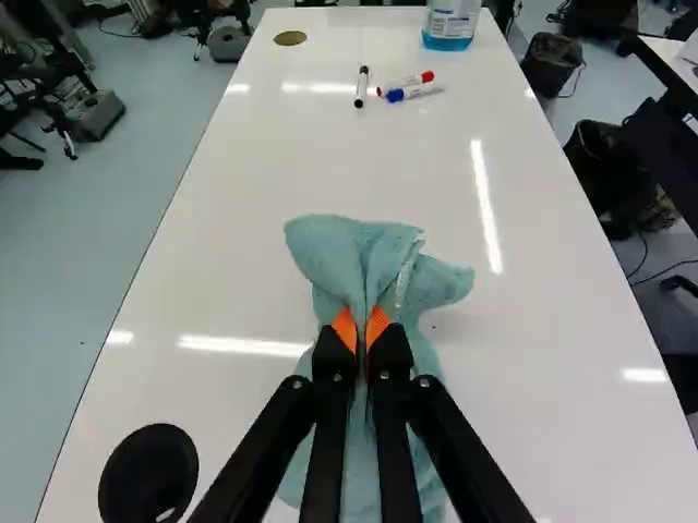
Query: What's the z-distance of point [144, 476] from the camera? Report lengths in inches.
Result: 8.6 in
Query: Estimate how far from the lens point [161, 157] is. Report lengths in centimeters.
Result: 157.7 cm
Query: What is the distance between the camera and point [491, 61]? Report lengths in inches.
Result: 21.5 in
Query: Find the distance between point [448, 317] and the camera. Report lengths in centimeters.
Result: 28.8 cm
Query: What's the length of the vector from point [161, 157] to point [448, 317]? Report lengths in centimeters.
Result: 199.0 cm
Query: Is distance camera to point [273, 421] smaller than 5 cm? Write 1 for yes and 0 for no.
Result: 0
